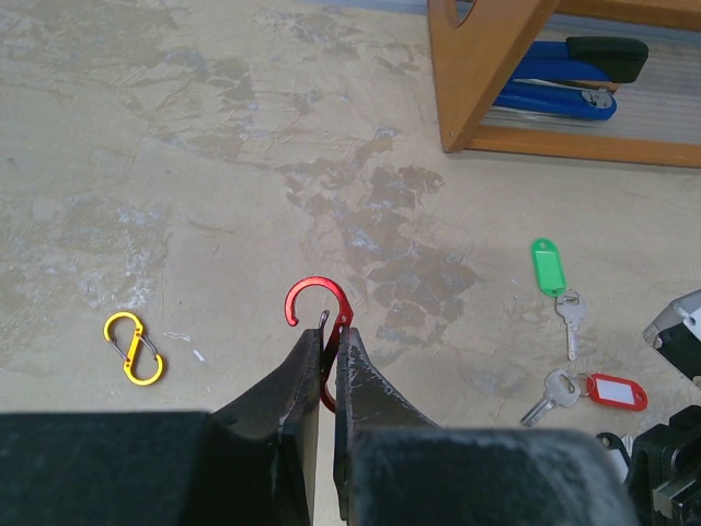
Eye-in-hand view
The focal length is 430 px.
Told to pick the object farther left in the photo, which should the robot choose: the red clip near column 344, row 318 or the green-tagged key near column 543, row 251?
the red clip
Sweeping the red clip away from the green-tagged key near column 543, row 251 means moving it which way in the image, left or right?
left
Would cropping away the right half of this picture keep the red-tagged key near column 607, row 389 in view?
no
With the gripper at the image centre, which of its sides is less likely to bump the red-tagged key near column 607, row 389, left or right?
left
